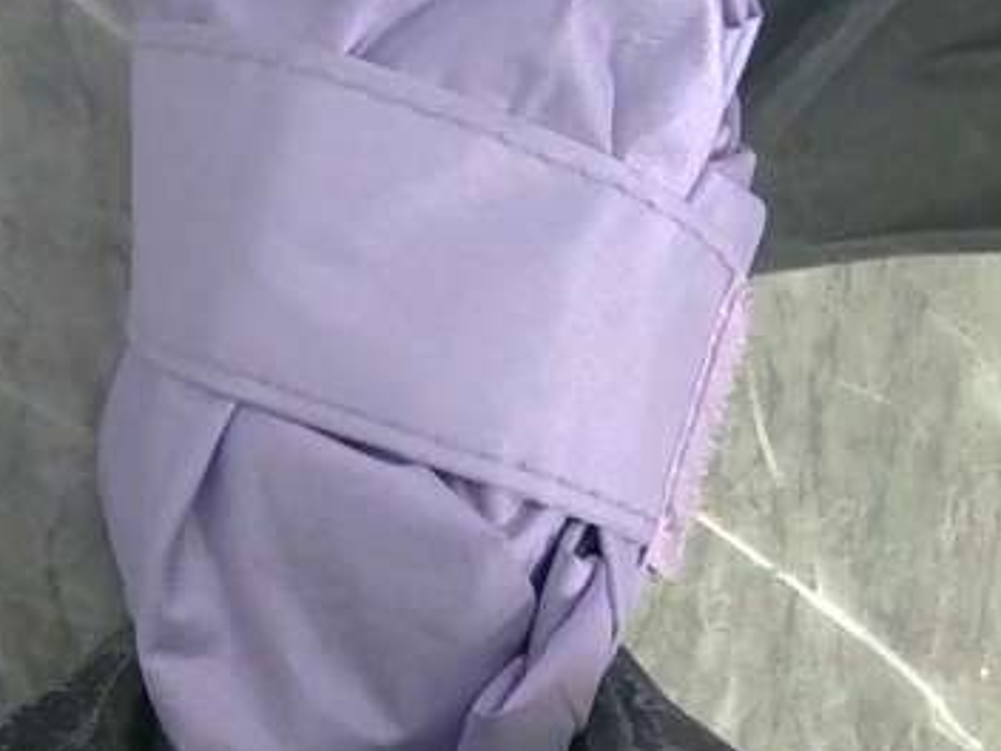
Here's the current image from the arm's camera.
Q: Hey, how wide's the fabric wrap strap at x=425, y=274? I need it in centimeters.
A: That'd be about 2.9 cm.
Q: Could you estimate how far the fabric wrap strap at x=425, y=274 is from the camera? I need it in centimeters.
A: Approximately 10.2 cm.
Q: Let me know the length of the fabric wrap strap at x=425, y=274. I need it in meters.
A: Estimated 0.055 m.
